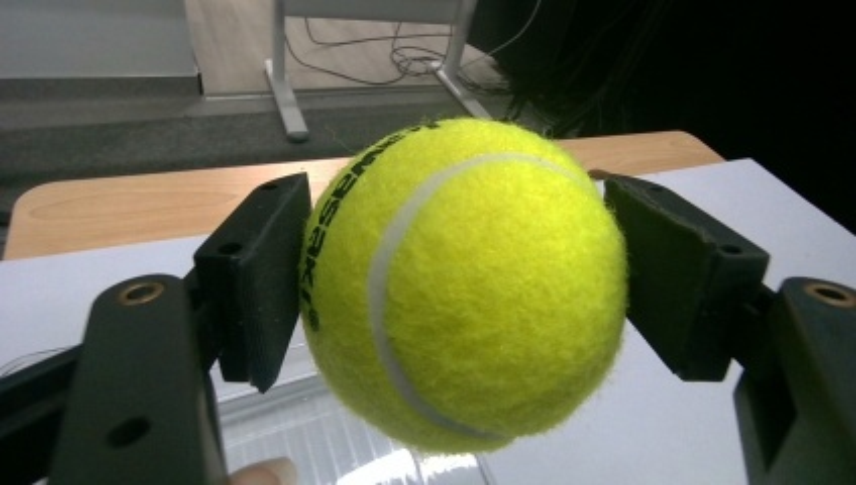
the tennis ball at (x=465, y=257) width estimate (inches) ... 2.2
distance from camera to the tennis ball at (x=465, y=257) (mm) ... 60
